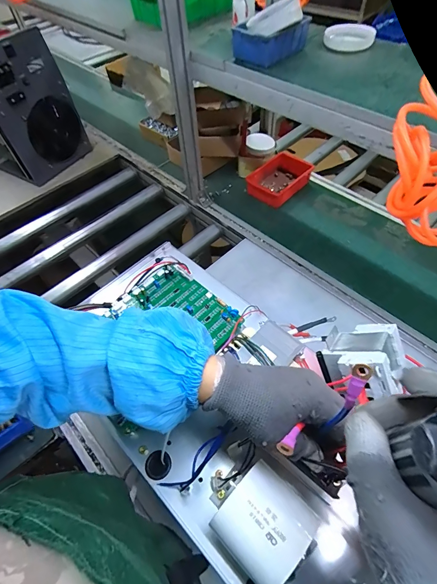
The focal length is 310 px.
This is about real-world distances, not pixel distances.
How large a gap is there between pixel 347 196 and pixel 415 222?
63.9 centimetres

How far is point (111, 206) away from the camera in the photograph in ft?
3.334

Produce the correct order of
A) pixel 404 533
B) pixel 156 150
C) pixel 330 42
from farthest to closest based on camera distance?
pixel 156 150, pixel 330 42, pixel 404 533

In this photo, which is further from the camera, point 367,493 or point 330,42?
point 330,42

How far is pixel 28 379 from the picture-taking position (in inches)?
9.50

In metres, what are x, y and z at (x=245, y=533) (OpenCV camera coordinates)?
(0.024, 0.208, 0.273)

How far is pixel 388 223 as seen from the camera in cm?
86.8

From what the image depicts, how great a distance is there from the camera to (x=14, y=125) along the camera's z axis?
95.7 centimetres

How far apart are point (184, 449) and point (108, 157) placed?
1082 mm

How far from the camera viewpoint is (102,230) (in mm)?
997

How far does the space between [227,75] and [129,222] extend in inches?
20.86

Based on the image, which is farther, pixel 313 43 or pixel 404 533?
pixel 313 43

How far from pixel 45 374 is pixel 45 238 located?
945mm

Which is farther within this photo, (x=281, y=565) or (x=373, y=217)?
(x=373, y=217)

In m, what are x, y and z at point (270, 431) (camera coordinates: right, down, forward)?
(0.042, 0.114, 0.259)

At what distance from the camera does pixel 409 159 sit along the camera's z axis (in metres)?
0.347

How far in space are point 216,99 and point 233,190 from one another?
29.0 centimetres

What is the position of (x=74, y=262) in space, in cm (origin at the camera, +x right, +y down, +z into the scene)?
(-45.7, -9.5, 100.1)

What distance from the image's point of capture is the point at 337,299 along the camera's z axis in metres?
0.771

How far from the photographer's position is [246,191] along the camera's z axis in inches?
39.24

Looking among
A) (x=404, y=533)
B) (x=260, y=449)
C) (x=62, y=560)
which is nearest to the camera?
(x=404, y=533)

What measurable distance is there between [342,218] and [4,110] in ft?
3.377

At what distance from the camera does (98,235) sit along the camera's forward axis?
3.272 feet
